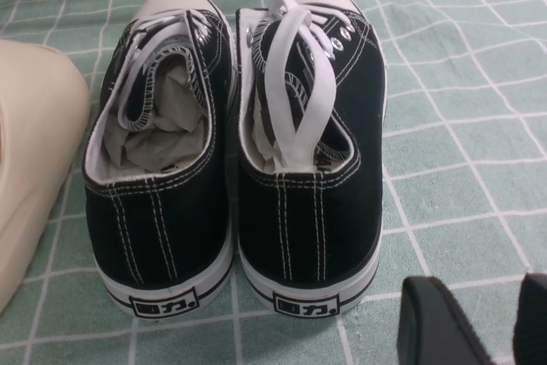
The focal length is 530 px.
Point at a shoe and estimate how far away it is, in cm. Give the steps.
Location: (312, 61)
Opposite edges: (240, 150), (380, 149)
Size in pixels = √((380 - 240)² + (150 - 149)²) = 140 px
True size ≈ 5.9 cm
Distance = focal length × true size / size in pixels = 530 × 5.9 / 140 = 22.3 cm
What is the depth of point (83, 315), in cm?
26.6
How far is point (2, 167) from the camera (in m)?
0.249
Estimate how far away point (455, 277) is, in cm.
26.5
